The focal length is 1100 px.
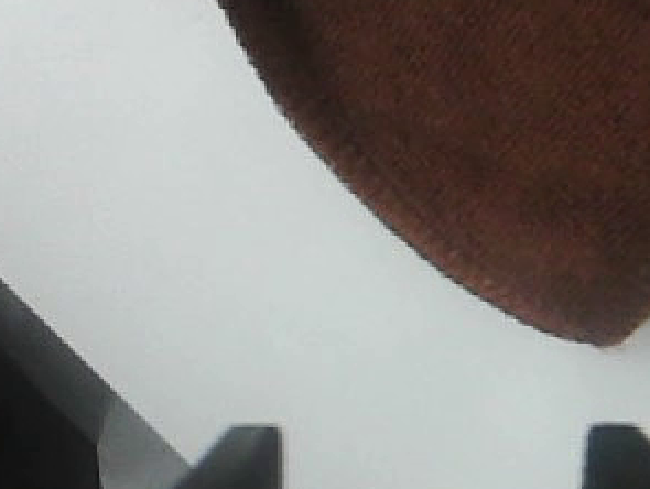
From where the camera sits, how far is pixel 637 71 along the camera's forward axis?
0.133 m

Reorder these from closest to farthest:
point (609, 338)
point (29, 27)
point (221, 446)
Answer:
point (221, 446), point (609, 338), point (29, 27)

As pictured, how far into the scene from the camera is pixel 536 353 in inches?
6.83

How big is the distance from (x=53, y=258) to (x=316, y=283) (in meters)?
0.051

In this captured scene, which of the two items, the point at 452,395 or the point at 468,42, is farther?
the point at 452,395

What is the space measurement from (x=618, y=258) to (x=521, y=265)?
0.013 m

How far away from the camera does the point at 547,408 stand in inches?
6.95

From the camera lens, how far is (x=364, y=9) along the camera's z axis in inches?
5.66

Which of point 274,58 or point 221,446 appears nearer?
point 221,446

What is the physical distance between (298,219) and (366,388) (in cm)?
3.2

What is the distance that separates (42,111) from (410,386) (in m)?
0.078

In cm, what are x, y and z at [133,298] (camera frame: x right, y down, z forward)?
(-3.4, 1.0, 20.2)

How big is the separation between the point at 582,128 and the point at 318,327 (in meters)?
0.068

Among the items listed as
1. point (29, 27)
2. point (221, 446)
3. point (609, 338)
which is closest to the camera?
point (221, 446)

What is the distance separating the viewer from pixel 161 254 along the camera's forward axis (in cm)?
19.6

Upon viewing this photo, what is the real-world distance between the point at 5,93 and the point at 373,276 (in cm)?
7.1

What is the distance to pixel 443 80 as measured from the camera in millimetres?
143

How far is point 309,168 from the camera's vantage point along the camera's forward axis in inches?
7.01

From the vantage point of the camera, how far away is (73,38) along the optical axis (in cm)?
18.6

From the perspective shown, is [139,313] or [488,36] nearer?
[488,36]

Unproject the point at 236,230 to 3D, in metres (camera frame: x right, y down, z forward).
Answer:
(-0.015, -0.002, 0.188)

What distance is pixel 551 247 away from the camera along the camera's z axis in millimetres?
145

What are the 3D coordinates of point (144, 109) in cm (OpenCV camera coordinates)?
(-3.0, -2.3, 18.6)
